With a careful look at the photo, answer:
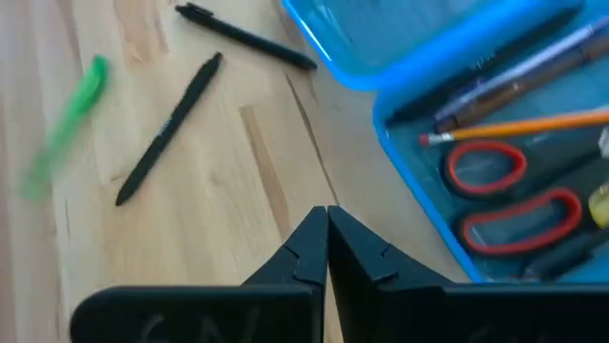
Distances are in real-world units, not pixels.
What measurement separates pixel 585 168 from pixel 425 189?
0.08m

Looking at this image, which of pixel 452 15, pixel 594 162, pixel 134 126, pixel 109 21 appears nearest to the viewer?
pixel 594 162

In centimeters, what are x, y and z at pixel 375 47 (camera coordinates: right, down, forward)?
(5.2, -9.0, 22.4)

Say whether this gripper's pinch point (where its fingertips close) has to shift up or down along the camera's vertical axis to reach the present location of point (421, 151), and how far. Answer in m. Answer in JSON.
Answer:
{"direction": "up", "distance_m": 0.031}

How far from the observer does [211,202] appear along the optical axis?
0.741ft

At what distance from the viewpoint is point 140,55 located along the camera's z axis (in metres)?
0.27

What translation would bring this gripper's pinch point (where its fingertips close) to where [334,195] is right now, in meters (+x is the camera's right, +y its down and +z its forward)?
(0.010, -0.002, 0.099)

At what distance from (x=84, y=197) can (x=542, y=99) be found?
338mm

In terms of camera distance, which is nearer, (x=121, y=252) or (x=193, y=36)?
(x=121, y=252)

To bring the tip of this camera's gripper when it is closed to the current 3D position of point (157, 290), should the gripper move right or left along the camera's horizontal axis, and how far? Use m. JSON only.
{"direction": "left", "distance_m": 0.027}

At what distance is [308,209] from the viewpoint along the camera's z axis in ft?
0.69

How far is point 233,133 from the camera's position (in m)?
0.23

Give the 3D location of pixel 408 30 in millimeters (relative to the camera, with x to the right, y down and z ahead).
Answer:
(75, -101, 220)

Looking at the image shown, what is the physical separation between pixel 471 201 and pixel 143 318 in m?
0.19

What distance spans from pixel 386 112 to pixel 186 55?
6.85 inches

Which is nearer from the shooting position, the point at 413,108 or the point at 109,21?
the point at 413,108

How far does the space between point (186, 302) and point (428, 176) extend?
0.19 metres

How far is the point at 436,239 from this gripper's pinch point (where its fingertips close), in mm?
110

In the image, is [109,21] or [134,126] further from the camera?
[109,21]

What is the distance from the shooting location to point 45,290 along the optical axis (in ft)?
0.78

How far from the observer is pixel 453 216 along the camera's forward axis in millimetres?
187

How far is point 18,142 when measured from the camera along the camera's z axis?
27.7cm

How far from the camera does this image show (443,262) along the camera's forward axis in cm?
18.6

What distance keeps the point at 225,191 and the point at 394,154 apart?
0.397 ft

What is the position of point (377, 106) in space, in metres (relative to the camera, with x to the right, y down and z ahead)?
(0.046, -0.040, 0.192)

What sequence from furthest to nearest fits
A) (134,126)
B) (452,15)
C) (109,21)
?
(109,21)
(134,126)
(452,15)

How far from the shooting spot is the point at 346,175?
0.688 ft
